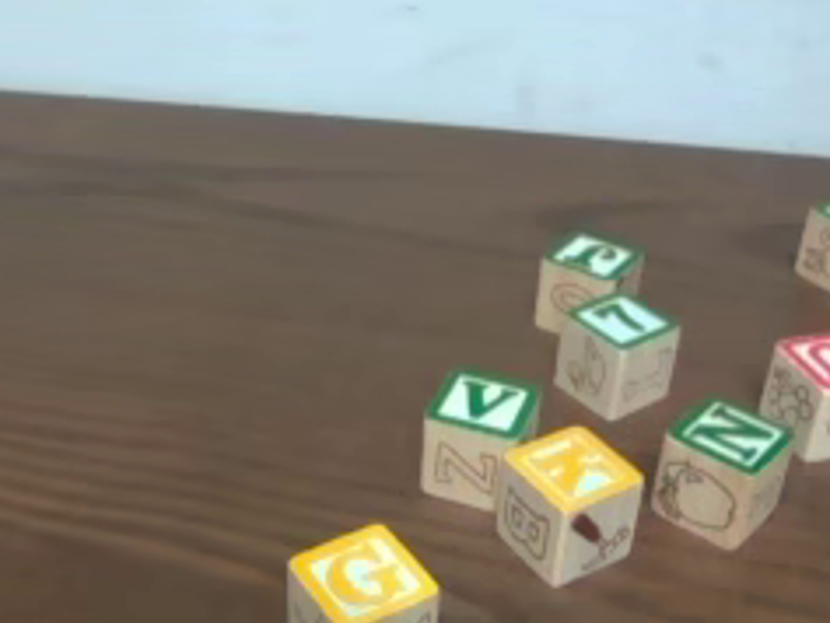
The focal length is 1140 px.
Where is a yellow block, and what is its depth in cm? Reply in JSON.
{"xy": [362, 572], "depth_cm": 29.6}
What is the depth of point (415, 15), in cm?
58.8
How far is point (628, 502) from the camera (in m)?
0.33
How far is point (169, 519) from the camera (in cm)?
35.8
